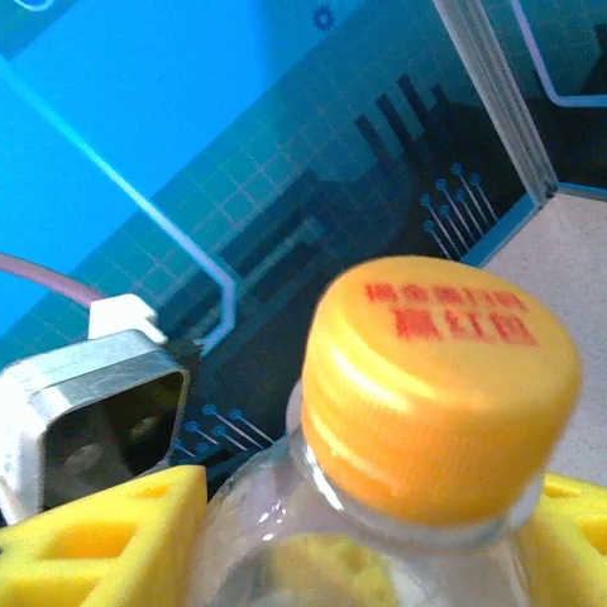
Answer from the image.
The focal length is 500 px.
gripper aperture needed for the orange cap? Report lengths in cm.
=> About 3.2 cm.
